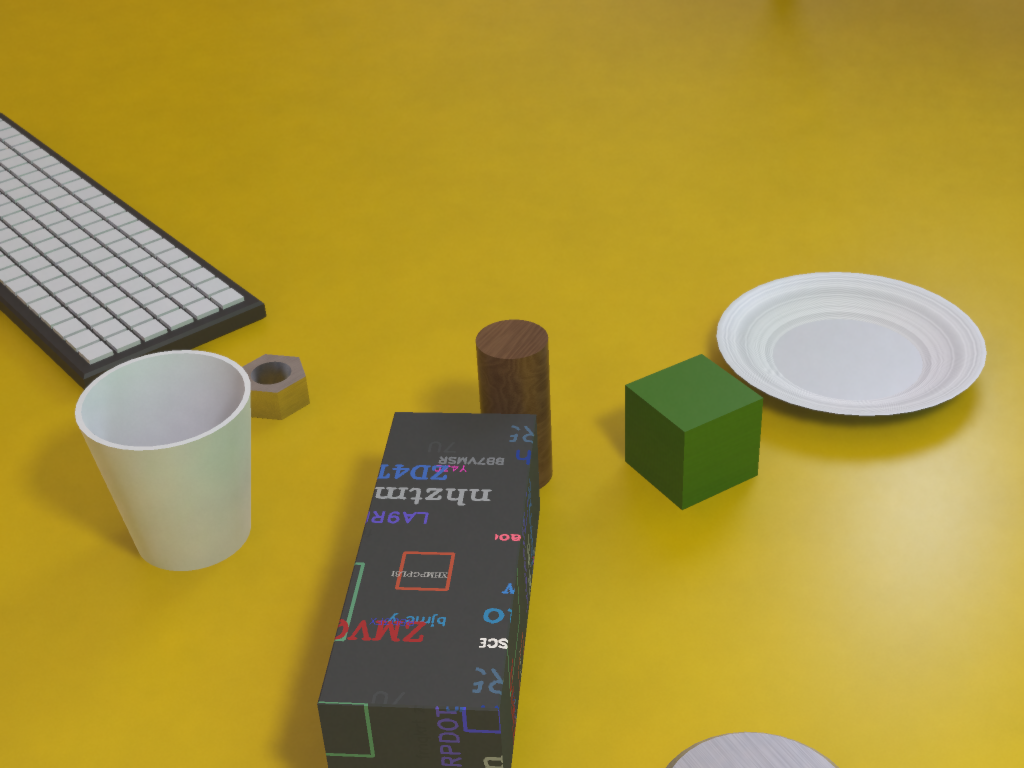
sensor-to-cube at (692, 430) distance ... 73.3 centimeters
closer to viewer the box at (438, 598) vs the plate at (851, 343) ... The box
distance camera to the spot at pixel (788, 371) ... 85.8 centimeters
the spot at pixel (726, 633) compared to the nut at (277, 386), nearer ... The spot at pixel (726, 633)
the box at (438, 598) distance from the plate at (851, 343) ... 37.7 centimeters
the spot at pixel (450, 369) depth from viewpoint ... 88.2 centimeters
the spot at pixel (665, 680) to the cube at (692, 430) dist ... 13.8 centimeters
